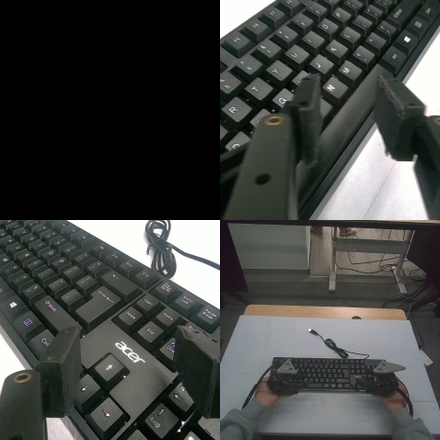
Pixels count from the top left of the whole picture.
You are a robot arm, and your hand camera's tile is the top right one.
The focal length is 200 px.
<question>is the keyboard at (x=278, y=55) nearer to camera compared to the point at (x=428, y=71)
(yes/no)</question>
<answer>Yes</answer>
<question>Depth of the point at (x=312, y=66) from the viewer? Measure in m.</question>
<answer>Somewhere near 0.142 meters.</answer>
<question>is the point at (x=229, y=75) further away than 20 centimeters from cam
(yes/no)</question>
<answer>No</answer>
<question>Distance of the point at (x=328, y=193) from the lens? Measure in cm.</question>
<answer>12.5 centimeters from the camera.</answer>
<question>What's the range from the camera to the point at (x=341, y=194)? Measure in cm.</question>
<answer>I'd estimate 12.5 centimeters.</answer>
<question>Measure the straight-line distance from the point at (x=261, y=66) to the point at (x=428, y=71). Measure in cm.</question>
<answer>Looks like 14.0 centimeters.</answer>
